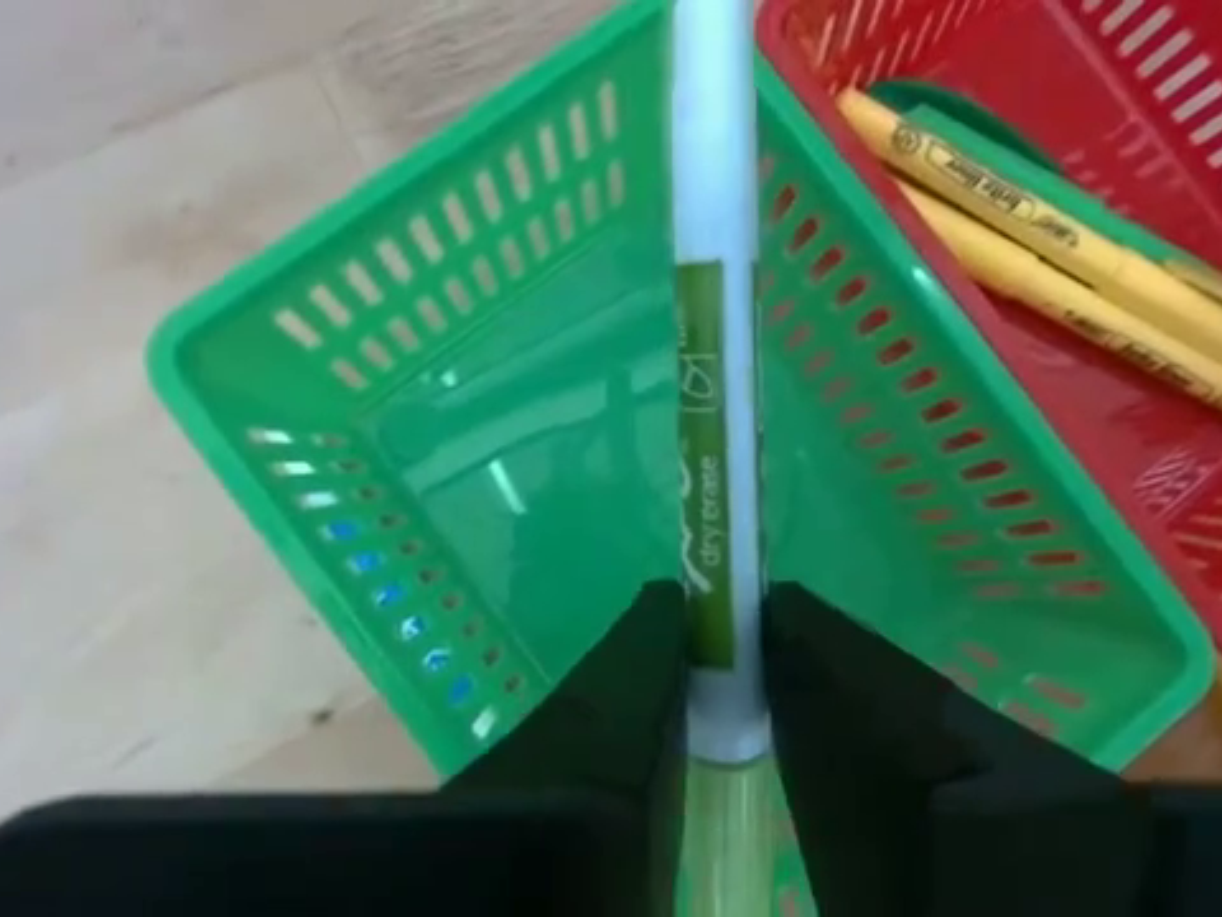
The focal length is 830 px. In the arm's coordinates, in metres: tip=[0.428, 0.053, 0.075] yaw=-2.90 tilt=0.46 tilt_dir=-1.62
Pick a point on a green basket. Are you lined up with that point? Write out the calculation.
Green basket: at (584, 485)
Where the gripper would land: (714, 609)
Error right in the image ≈ -0.012 m
Error up in the image ≈ 0.021 m
Image right, in the arm's axes = (cos(yaw), sin(yaw)) = (cos(-2.90), sin(-2.90)) = (-0.971, -0.239)
Image up, in the arm's axes = (-sin(yaw), cos(yaw)) = (0.239, -0.971)
Move = error right × image right + error up × image up = -0.012 × (-0.971, -0.239) + 0.021 × (0.239, -0.971) = (0.017, -0.018) m
New position = tip + move = (0.428, 0.053) + (0.017, -0.018) = (0.445, 0.035) m
Length of the move = √(0.017² + (-0.018)²) = 0.025 m
Lined up (within 0.02 m)? 0.025 ≥ 0.02, so no
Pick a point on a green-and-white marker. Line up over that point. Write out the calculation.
Green-and-white marker: at (709, 411)
Where the gripper would land: (714, 609)
Error right in the image ≈ -0.003 m
Error up in the image ≈ 0.024 m
Image right, in the arm's axes = (cos(yaw), sin(yaw)) = (cos(-2.90), sin(-2.90)) = (-0.971, -0.239)
Image up, in the arm's axes = (-sin(yaw), cos(yaw)) = (0.239, -0.971)
Move = error right × image right + error up × image up = -0.003 × (-0.971, -0.239) + 0.024 × (0.239, -0.971) = (0.009, -0.023) m
New position = tip + move = (0.428, 0.053) + (0.009, -0.023) = (0.437, 0.030) m
Length of the move = √(0.009² + (-0.023)²) = 0.025 m
Already lined up (within 0.02 m)? 0.025 ≥ 0.02, so no
